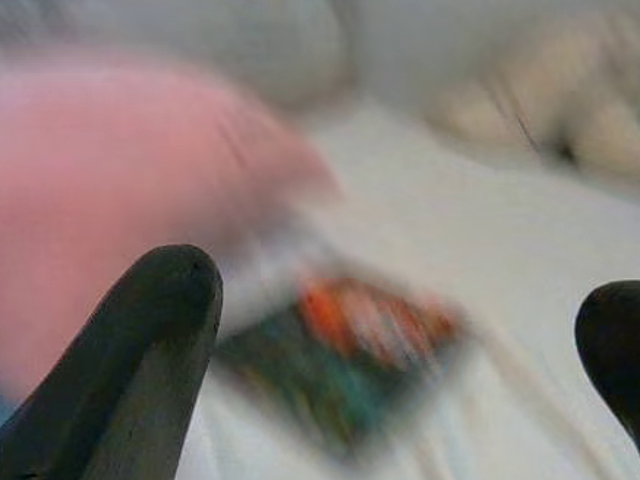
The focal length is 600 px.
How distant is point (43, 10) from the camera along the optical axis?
0.513 metres

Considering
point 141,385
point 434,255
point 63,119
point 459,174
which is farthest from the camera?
point 459,174

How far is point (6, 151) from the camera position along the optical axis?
34.2 cm

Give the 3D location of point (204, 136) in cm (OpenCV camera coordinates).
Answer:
(-8.4, -7.5, 43.9)

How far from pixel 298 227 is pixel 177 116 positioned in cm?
21.0

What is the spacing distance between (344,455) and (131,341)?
30.1cm

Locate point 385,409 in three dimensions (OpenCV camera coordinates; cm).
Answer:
(4.3, 11.1, 38.2)

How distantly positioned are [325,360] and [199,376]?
319mm

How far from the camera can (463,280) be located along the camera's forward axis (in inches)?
22.88

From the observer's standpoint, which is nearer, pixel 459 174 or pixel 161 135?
pixel 161 135

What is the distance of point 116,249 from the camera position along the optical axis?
1.110ft

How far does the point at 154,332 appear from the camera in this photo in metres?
0.075

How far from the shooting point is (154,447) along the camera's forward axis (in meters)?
0.075

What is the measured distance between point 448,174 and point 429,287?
397mm

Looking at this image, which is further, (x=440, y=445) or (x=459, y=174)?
(x=459, y=174)

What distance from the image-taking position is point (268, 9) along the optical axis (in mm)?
902

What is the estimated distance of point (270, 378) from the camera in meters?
0.384

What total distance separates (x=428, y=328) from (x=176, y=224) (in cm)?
21.8

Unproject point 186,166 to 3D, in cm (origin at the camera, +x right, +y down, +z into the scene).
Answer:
(-9.0, -5.0, 40.9)

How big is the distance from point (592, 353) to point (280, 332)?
1.120ft

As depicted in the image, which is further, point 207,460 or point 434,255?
point 434,255

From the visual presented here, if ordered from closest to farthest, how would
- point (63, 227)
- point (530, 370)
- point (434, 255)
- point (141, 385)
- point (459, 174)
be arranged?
1. point (141, 385)
2. point (63, 227)
3. point (530, 370)
4. point (434, 255)
5. point (459, 174)

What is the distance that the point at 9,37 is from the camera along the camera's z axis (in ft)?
1.599
